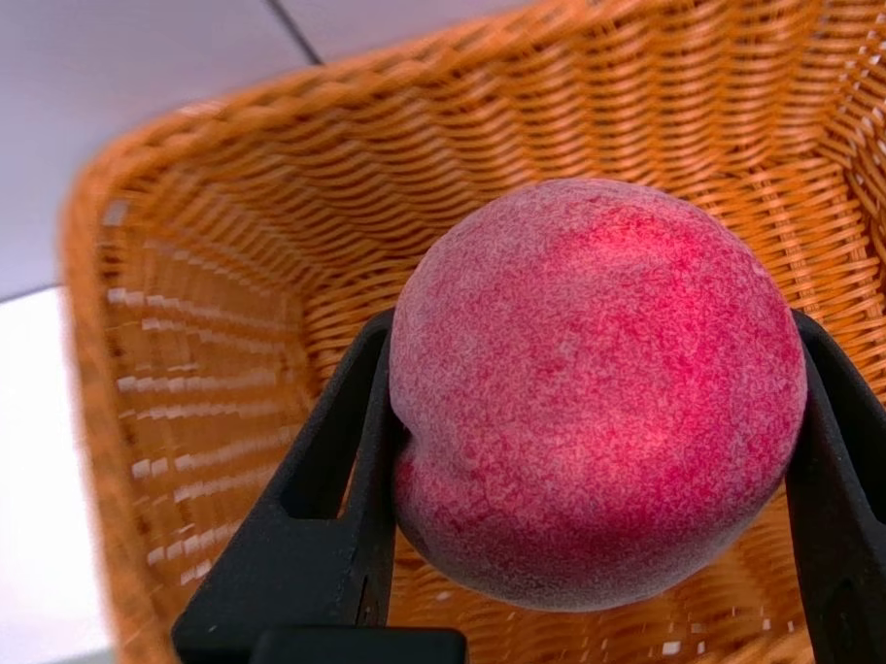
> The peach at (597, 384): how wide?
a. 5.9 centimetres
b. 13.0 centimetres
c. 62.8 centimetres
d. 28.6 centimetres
a. 5.9 centimetres
